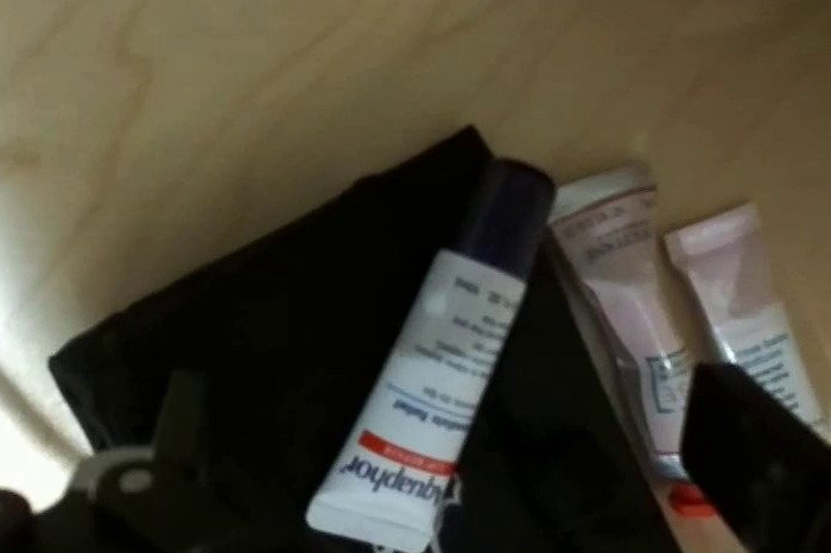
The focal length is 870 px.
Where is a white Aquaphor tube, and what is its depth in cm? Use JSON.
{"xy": [424, 394], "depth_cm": 17.4}
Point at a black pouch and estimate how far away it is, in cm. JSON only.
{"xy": [287, 274], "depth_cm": 18.1}
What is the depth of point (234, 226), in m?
0.186
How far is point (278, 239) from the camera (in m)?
0.182
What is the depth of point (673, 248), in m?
0.198
